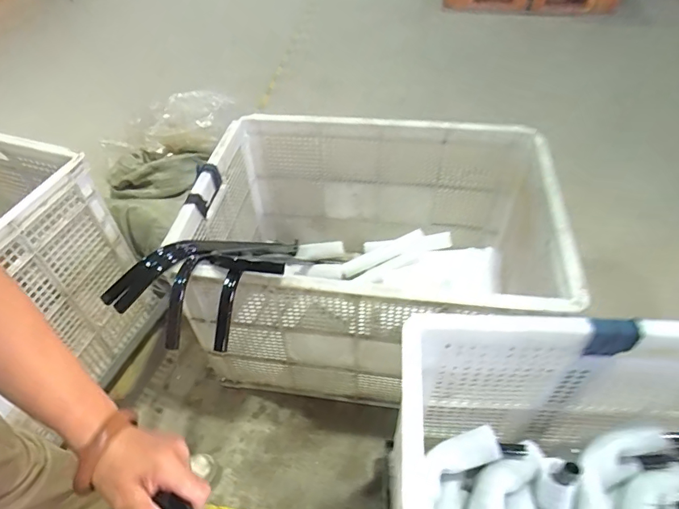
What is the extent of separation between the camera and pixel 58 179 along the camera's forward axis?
91.7cm

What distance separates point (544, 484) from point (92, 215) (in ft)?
3.457

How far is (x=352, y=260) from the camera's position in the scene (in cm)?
155.4

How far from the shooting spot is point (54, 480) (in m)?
0.740

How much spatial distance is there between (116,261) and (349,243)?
737 mm

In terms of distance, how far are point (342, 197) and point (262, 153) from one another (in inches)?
11.17

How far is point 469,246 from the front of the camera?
1.497 meters

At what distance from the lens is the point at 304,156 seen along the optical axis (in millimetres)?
1338

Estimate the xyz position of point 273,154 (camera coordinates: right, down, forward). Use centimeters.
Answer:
(-19.9, -30.3, 134.9)

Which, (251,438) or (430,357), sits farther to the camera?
(251,438)

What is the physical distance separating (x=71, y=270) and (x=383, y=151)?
2.776 feet

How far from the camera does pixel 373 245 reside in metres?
1.530

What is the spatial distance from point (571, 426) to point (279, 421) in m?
0.696

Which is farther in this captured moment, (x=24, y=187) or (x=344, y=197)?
(x=344, y=197)

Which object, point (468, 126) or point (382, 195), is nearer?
point (468, 126)

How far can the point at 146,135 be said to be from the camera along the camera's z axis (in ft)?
4.709

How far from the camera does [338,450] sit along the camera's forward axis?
113.7 cm

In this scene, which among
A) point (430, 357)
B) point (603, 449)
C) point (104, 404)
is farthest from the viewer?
point (603, 449)

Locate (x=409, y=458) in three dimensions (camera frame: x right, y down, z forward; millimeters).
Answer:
(83, 243, 536)

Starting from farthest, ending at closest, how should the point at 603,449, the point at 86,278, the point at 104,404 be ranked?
the point at 86,278, the point at 603,449, the point at 104,404

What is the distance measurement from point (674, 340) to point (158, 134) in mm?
1423

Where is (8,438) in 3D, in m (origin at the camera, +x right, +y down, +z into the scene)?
(-0.490, 0.273, 0.650)

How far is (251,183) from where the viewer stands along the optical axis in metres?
1.403
